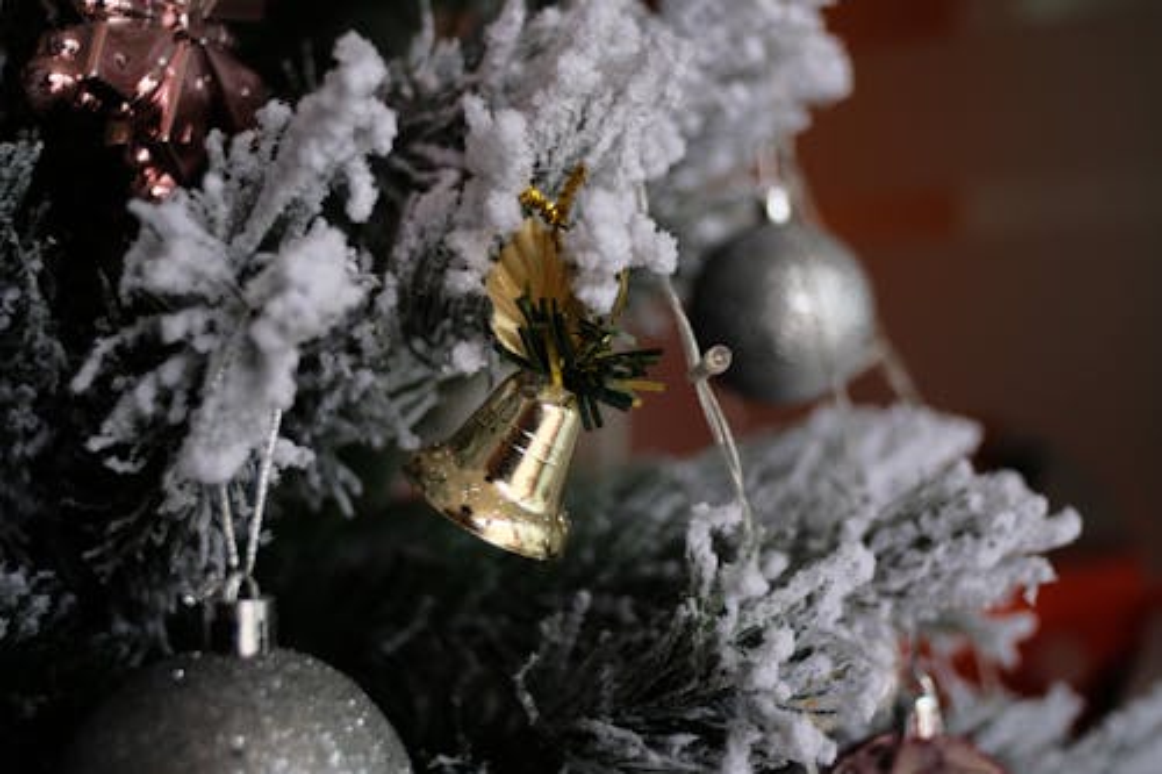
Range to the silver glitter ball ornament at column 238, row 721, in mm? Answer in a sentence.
Relative to the camera, the silver glitter ball ornament at column 238, row 721 sits at a depth of 323 mm.

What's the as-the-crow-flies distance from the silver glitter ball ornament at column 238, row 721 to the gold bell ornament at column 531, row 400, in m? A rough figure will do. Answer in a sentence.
Measured in 3D, the distance from the silver glitter ball ornament at column 238, row 721 to the gold bell ornament at column 531, row 400 is 0.09 m.

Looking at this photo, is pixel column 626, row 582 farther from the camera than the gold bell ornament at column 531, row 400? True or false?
True.

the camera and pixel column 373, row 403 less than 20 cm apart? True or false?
False.

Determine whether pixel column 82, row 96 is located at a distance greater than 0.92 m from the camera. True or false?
False.

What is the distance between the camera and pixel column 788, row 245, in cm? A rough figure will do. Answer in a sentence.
Measured from the camera, pixel column 788, row 245 is 47 cm away.

